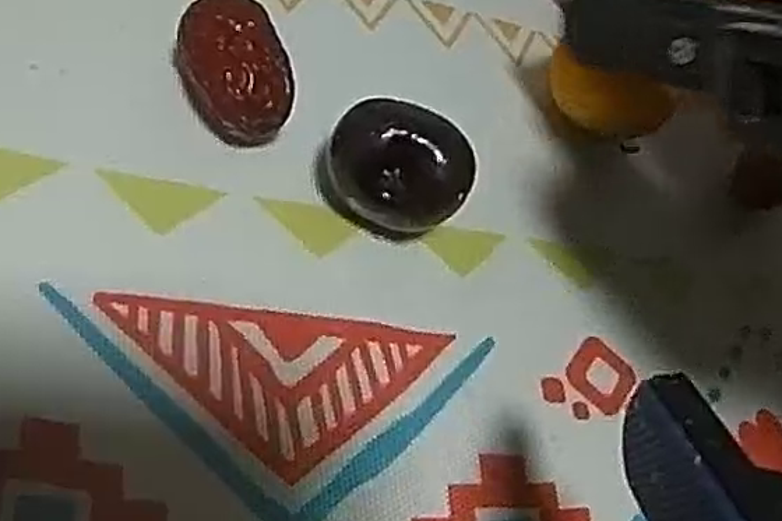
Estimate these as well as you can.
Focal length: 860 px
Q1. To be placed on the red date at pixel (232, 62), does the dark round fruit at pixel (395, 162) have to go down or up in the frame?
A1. up

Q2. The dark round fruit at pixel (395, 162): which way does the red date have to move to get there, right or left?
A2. right

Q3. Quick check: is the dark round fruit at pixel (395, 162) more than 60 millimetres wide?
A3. no

